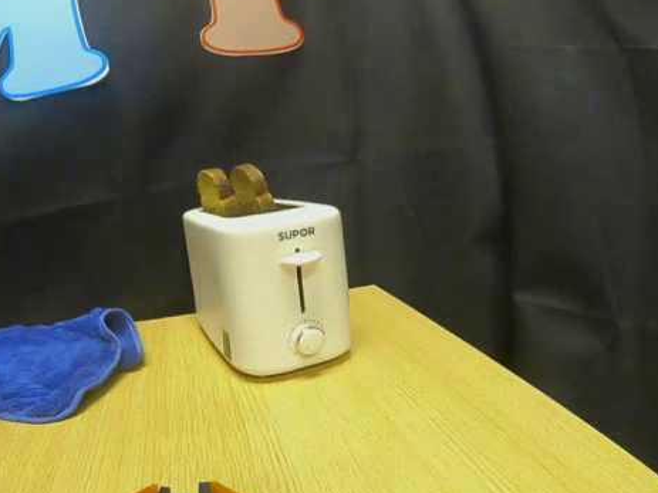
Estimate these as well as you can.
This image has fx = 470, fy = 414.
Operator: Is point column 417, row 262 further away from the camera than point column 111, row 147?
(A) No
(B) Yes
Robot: (B) Yes
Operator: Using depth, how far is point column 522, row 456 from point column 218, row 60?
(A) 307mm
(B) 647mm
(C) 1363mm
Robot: (B) 647mm
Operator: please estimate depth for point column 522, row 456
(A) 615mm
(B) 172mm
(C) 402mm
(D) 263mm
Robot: (D) 263mm
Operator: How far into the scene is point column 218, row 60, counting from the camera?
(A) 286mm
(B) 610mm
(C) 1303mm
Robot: (B) 610mm
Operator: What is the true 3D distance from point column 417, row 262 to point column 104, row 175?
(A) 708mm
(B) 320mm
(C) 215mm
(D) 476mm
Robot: (D) 476mm
